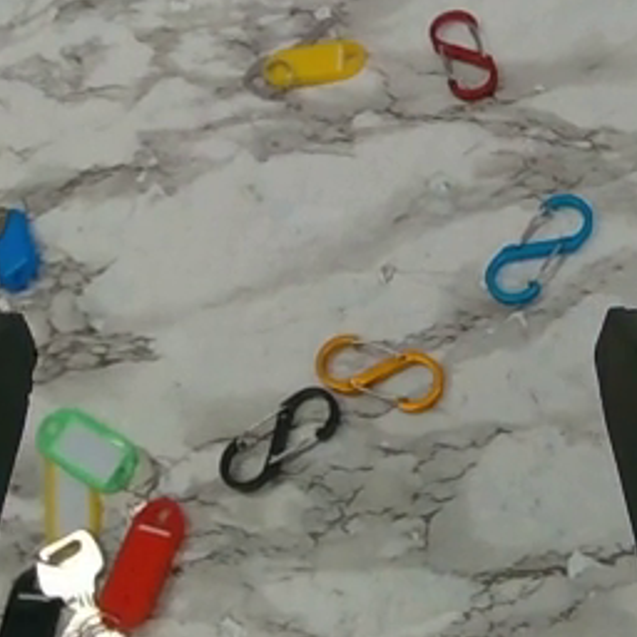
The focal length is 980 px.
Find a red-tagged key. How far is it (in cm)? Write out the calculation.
Position in the image: (158, 528)
Edges: (117, 626), (168, 499)
Size in pixels = √((168 - 117)² + (626 - 499)²) = 137 px
Physical size ≈ 4.7 cm
Depth = focal length · physical size / size in pixels = 980 · 4.7 / 137 = 33.6 cm
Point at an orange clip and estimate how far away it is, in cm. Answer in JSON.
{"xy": [399, 359], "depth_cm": 37.3}
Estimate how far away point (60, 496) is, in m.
0.390
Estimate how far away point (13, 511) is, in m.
0.394
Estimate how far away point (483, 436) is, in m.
0.351
